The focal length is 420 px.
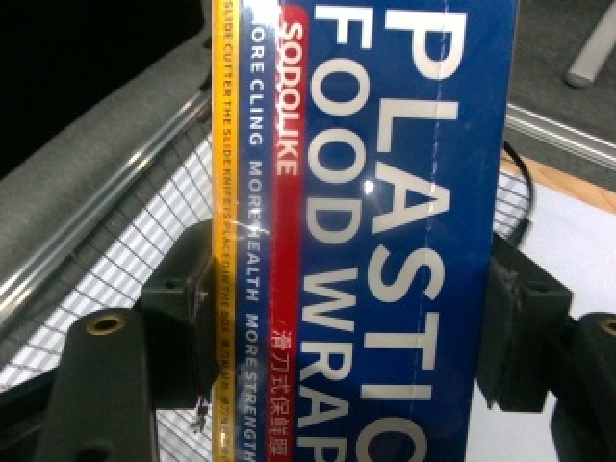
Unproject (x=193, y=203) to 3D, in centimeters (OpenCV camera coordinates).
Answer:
(-11.4, -2.8, 41.3)

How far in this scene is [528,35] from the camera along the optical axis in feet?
4.353

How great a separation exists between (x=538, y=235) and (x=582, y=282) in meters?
0.050

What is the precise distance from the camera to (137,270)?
1.268 ft

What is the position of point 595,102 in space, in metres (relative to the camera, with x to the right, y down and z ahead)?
(0.804, -0.358, 1.193)

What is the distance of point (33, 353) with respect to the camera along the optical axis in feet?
1.167

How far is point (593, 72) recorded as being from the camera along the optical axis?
120.7 centimetres

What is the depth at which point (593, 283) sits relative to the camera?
0.354m

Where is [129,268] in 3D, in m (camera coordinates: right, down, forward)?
(-0.168, 0.035, 0.387)

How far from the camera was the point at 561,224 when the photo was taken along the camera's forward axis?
37.9 centimetres

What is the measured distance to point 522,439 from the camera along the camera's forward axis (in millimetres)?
308

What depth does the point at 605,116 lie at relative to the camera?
1.172 m

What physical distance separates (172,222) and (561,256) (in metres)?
0.354

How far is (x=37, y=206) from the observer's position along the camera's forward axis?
1.047m

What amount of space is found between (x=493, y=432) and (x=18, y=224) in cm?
114.4
